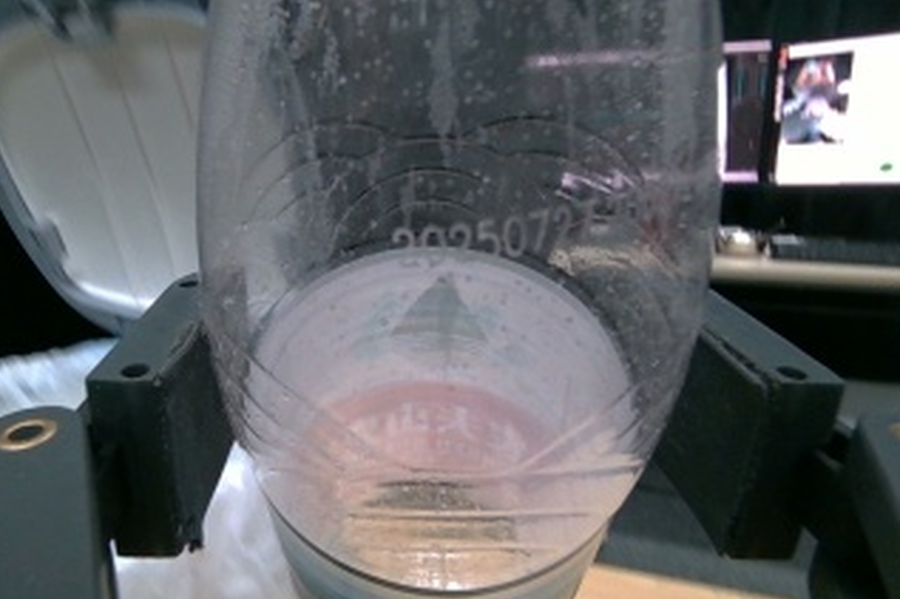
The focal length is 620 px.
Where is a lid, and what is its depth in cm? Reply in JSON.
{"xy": [66, 24], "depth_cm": 26.8}
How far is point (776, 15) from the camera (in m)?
1.390
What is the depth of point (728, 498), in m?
0.079
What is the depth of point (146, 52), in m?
0.269
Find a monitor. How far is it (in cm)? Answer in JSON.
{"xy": [878, 106], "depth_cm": 133.5}
